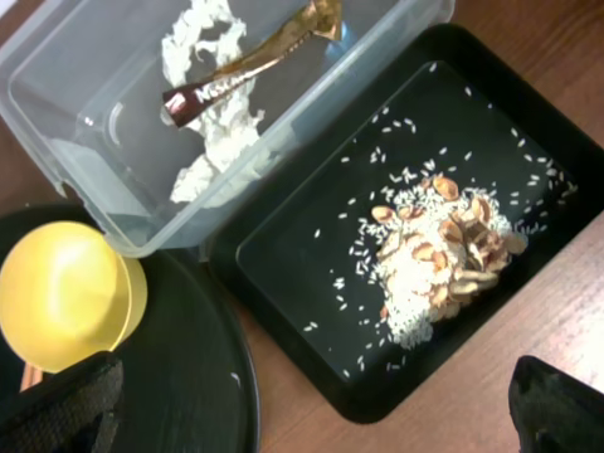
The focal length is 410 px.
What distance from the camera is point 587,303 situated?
313 mm

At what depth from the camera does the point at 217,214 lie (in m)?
0.32

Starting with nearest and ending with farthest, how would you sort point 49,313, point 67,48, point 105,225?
point 105,225 < point 67,48 < point 49,313

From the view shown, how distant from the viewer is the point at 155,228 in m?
0.33

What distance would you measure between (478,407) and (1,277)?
40.7 centimetres

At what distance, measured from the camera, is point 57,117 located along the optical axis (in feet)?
1.13

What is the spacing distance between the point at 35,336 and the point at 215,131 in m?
0.23

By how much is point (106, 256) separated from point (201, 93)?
0.17m

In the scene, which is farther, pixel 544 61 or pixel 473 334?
pixel 544 61

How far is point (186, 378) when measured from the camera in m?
0.36

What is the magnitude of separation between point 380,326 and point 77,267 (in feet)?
0.91

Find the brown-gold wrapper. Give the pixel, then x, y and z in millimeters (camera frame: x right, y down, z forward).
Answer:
(254,57), at (-39, -142, 343)

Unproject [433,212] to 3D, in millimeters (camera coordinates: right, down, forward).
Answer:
(109, -12, 336)

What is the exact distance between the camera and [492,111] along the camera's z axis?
0.34 meters

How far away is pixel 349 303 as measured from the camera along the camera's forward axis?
342mm

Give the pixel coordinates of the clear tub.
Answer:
(66,88)

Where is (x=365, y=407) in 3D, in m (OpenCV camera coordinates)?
(0.051, 0.143, 0.321)

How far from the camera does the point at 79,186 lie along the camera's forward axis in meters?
0.29
